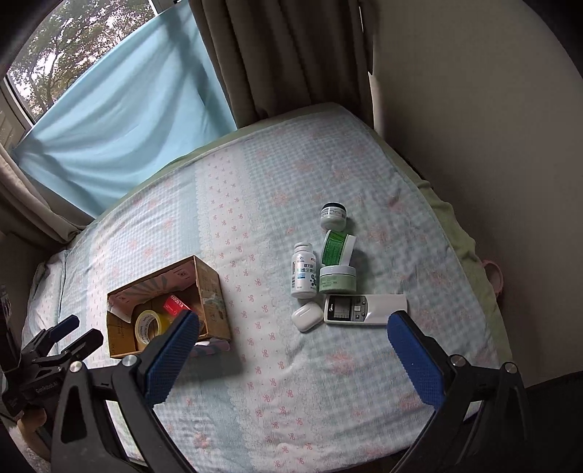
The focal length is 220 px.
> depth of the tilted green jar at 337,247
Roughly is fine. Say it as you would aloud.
forty centimetres
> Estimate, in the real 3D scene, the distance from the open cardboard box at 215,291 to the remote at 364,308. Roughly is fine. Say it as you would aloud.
thirty centimetres
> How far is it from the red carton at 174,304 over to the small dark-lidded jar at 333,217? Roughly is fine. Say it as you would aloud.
forty centimetres
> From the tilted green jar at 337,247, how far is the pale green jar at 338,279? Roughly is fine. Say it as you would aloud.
six centimetres
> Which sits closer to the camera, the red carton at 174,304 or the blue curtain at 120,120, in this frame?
the red carton
